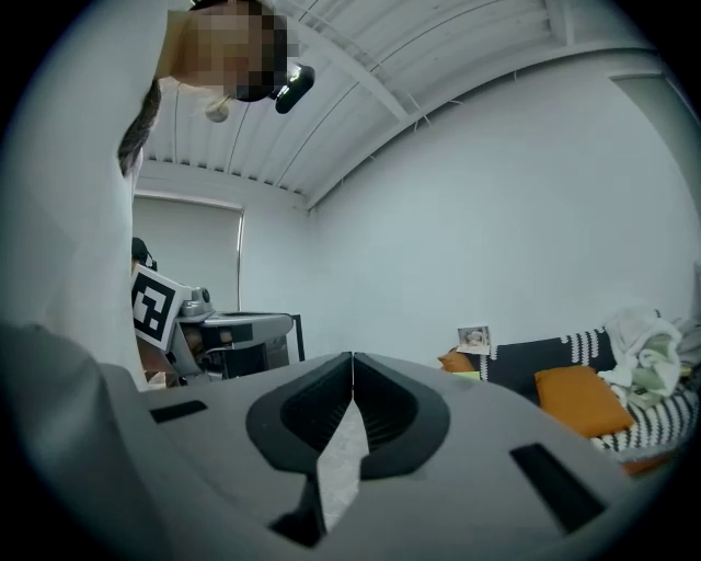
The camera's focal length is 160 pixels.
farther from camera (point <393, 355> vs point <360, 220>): point <360, 220>
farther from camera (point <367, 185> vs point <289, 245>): point <289, 245>
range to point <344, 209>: 2.09 m
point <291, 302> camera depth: 2.13 m
